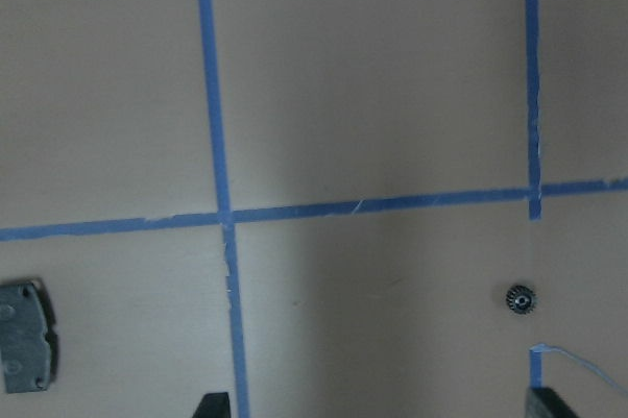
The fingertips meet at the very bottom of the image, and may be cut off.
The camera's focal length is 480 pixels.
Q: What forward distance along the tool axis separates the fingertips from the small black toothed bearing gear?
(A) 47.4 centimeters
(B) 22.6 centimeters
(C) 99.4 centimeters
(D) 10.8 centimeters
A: B
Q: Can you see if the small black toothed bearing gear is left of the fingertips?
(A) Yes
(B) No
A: B
